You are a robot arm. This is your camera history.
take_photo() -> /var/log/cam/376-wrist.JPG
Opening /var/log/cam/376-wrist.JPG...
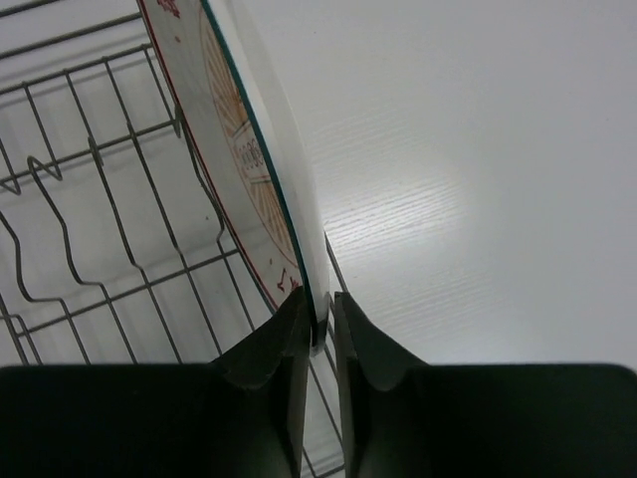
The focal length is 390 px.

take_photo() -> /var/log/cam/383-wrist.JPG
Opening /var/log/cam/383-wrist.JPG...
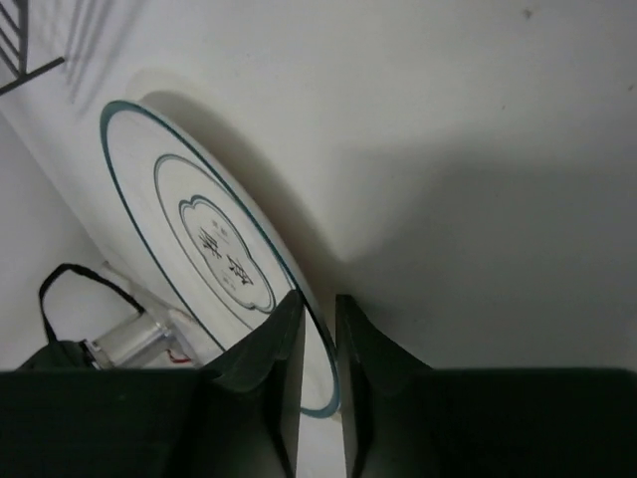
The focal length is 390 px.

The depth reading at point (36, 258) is 0.581 m.
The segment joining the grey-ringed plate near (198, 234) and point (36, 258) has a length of 0.517 m.
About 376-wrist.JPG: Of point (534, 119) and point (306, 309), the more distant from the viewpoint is point (534, 119).
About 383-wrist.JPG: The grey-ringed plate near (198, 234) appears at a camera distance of 0.215 m.
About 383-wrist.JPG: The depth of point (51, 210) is 0.584 m.
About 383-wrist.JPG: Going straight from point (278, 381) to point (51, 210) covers 0.662 m.
